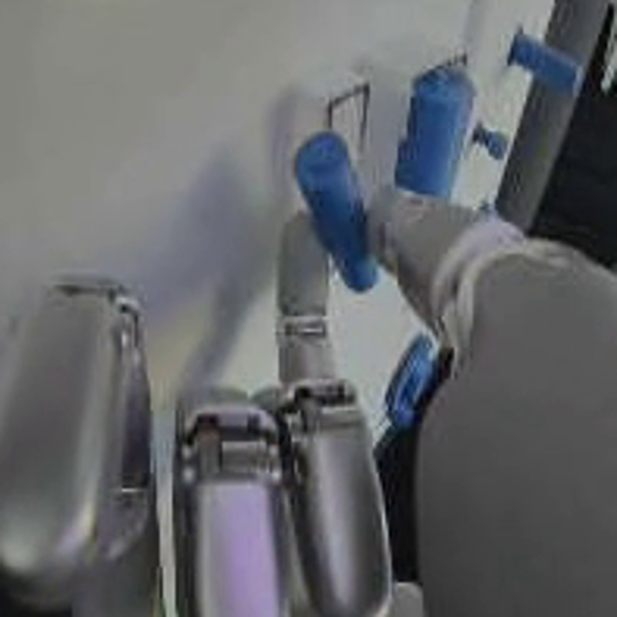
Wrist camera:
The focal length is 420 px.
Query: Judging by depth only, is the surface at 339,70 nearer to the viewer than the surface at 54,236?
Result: Nope.
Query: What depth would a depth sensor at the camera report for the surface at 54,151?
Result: About 7.3 centimeters.
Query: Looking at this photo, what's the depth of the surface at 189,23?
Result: About 8.3 centimeters.
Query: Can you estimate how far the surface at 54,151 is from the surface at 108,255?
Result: About 2.4 centimeters.
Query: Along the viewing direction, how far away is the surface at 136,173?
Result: About 9.0 centimeters.
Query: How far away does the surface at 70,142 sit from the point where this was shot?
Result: About 7.5 centimeters.
